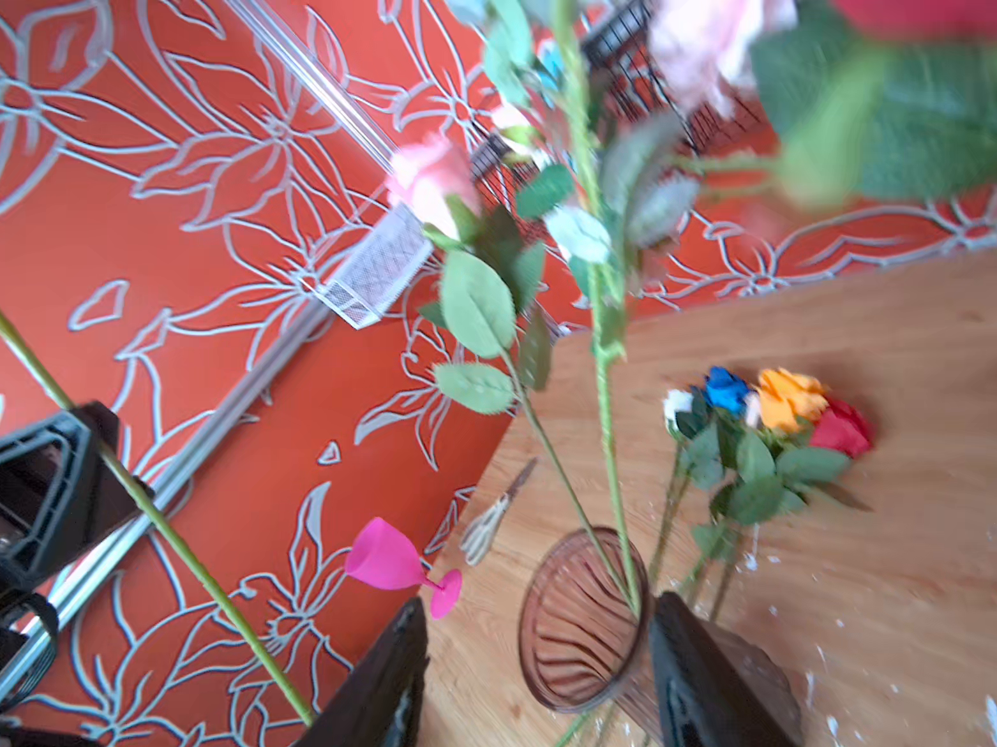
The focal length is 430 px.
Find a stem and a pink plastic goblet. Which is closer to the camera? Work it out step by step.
Stem: at (609, 567), depth ≈ 26.9 cm
Pink plastic goblet: at (384, 556), depth ≈ 62.8 cm
Compare the depths: 26.9 < 62.8
Closer to the camera: stem
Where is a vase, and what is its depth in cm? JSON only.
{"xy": [584, 647], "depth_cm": 27.5}
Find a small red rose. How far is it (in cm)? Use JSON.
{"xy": [844, 432], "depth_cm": 39.2}
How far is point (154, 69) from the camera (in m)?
0.648
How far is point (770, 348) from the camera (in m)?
0.558
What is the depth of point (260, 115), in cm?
72.8
